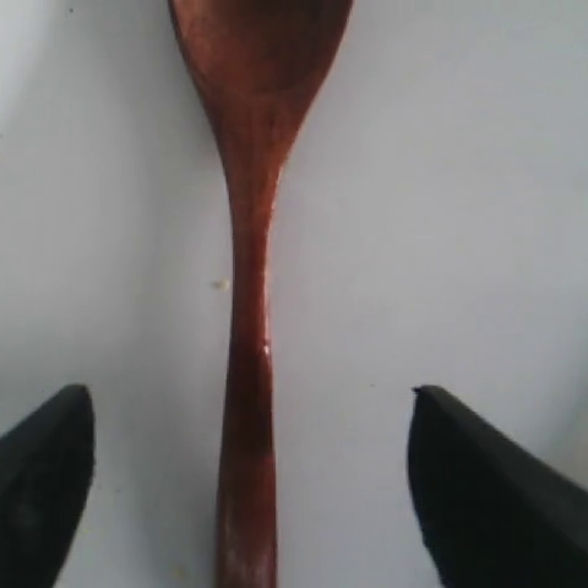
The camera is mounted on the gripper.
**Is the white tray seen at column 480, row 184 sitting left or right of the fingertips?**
Right.

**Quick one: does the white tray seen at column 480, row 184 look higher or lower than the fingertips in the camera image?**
Higher.

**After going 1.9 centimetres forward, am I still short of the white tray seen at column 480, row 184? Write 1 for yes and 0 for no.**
1

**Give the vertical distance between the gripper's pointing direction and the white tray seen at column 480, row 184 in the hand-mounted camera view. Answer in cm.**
4.0 centimetres up.

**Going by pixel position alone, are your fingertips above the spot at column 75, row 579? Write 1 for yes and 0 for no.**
1.

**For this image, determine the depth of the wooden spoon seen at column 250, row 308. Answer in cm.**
13.9 centimetres.

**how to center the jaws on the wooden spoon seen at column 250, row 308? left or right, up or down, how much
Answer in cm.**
0.1 centimetres left, then 1.5 centimetres up.

